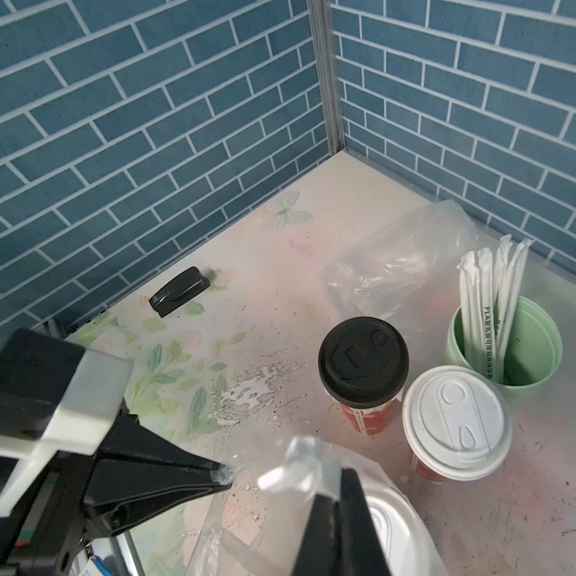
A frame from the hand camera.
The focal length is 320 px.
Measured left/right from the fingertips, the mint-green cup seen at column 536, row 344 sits 233 millimeters to the right.
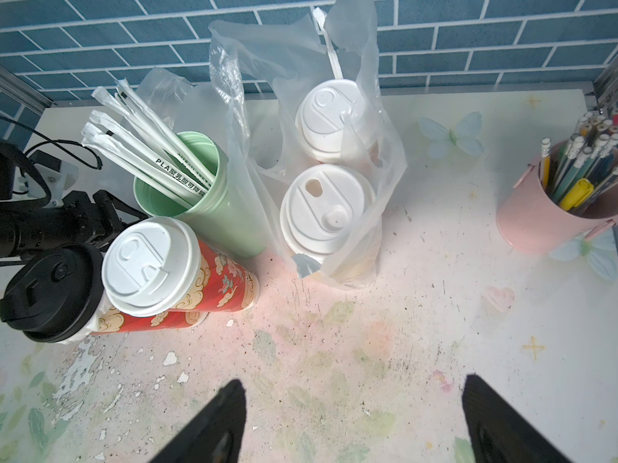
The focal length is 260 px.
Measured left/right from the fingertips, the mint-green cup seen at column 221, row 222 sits 158 millimeters to the left.
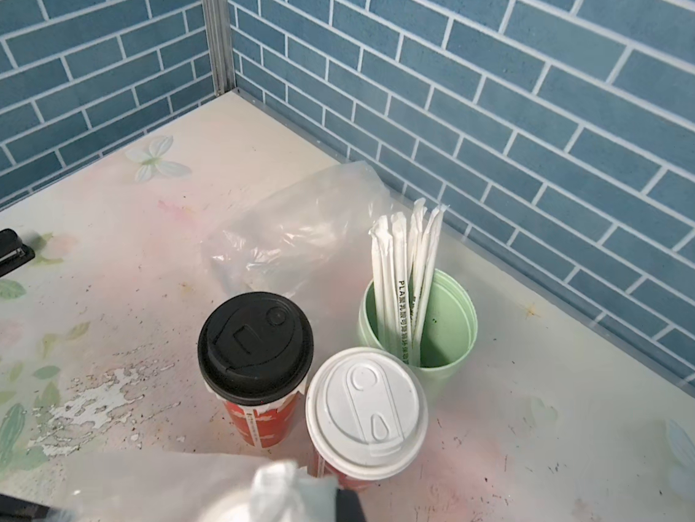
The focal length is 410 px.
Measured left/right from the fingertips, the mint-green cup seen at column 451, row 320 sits 128 millimeters to the right.
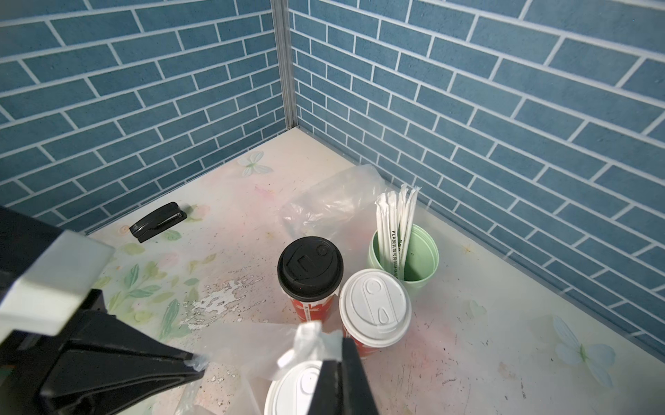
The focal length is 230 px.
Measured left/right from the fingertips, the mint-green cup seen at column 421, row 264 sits 154 millimeters to the right.
